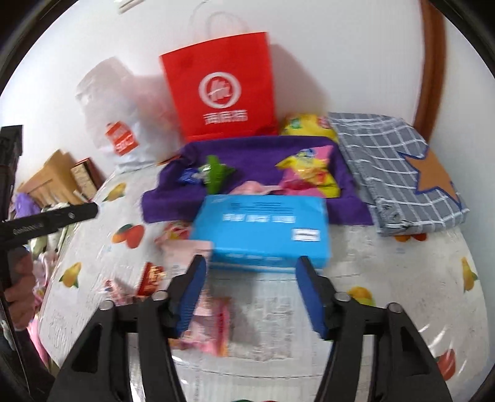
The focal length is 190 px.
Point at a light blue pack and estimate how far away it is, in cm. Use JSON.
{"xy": [262, 233], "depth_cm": 19.8}
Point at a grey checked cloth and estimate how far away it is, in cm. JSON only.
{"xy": [373, 144], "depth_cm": 34.6}
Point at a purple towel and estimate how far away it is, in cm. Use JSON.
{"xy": [255, 156], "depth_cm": 40.1}
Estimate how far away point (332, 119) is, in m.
0.365
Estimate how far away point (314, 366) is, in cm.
13.9
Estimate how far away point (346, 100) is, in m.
0.403
